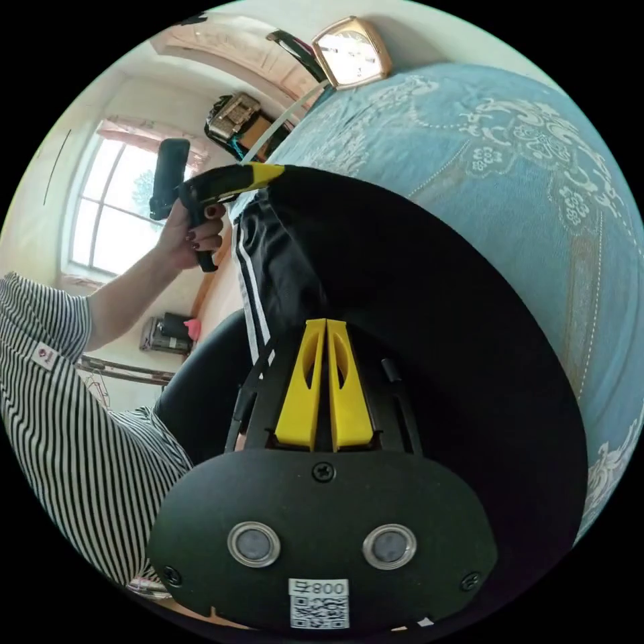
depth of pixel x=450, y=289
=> 0.143 m
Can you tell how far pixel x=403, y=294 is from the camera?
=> 0.170 m
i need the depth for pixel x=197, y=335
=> 3.101 m
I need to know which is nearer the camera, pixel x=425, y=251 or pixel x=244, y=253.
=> pixel x=425, y=251
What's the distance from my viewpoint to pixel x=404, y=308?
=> 0.167 m
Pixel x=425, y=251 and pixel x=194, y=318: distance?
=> 4.473 m
